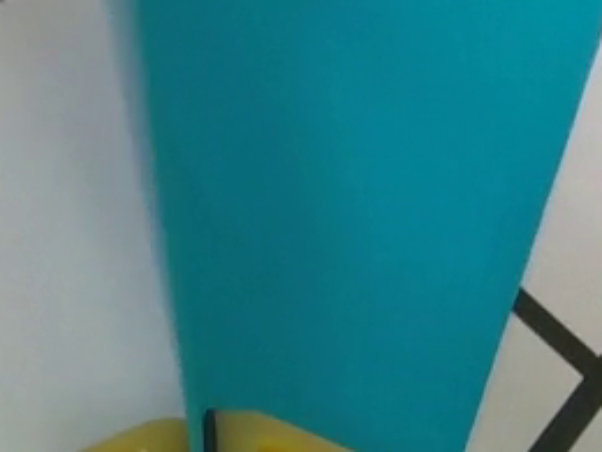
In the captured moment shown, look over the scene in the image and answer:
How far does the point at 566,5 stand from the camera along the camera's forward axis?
15.2cm

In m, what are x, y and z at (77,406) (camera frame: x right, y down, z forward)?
(-0.028, 0.022, 0.113)

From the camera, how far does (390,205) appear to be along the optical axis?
131mm

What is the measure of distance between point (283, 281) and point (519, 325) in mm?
33

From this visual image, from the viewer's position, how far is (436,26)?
0.14 m

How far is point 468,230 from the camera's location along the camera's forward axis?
0.13 metres

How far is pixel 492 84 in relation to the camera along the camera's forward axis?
0.14 metres

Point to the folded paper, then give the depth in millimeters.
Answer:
(350, 28), 138 millimeters

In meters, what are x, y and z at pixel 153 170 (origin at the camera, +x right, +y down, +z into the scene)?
(-0.021, -0.008, 0.126)

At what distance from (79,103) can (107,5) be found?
17 mm

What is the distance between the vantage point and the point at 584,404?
129mm

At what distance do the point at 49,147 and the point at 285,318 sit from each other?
0.131 feet

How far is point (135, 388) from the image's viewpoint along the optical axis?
0.12m

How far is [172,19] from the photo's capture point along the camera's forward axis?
0.438 ft
